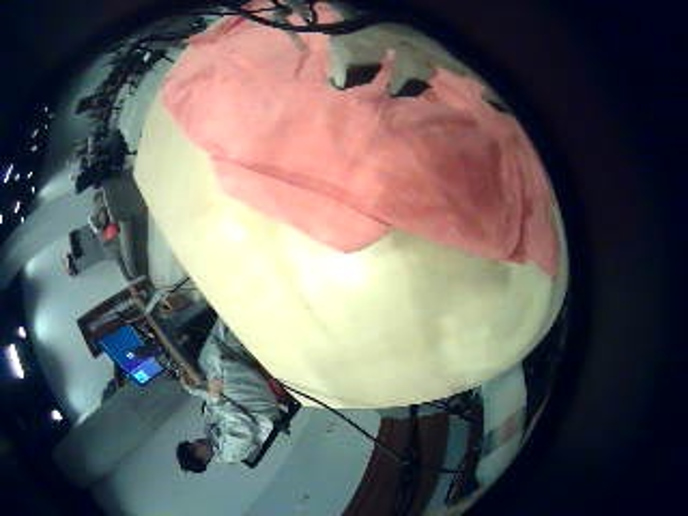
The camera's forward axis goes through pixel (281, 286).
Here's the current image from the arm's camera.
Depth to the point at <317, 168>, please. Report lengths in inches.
~3.7 in

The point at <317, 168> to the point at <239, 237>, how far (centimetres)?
~12.7 cm

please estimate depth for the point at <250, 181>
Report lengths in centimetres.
~11.7 cm

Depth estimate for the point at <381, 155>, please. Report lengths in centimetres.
~7.2 cm

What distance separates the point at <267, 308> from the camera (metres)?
~0.230 m

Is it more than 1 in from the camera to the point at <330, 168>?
yes

